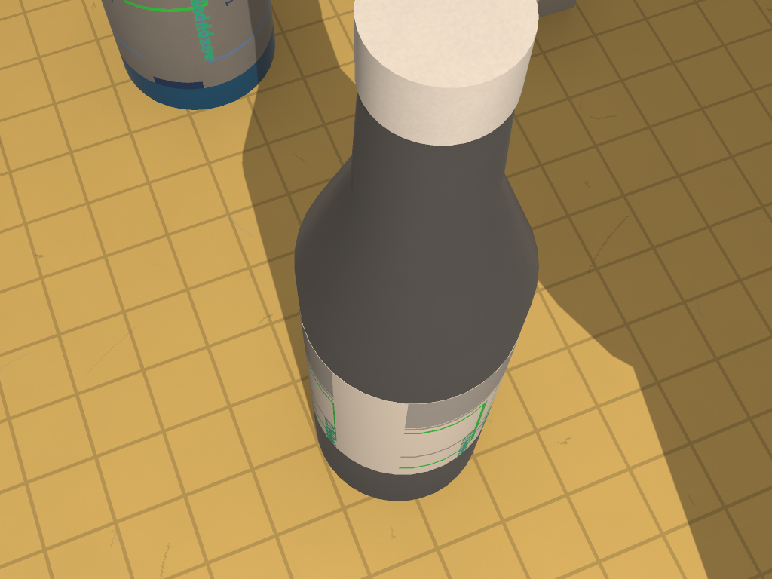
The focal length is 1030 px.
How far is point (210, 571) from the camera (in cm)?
35.5
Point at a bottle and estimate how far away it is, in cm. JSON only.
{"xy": [419, 245], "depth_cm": 21.0}
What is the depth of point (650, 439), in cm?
37.8
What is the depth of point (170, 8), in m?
0.371
